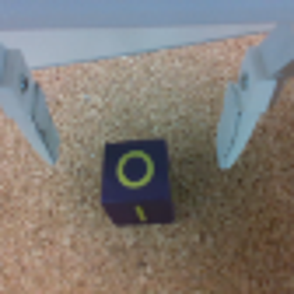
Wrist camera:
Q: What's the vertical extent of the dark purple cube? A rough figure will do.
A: It's 3 cm tall.
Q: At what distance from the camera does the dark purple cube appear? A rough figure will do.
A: Estimated at 18 cm.
